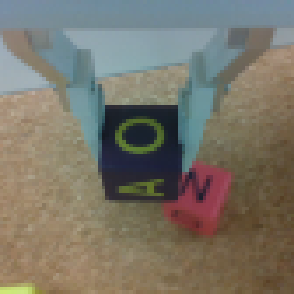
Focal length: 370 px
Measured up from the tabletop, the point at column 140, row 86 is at 0 millimetres.
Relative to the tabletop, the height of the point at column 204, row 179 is 36 millimetres.
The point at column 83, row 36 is 17 millimetres above the tabletop.
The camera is 246 millimetres above the tabletop.
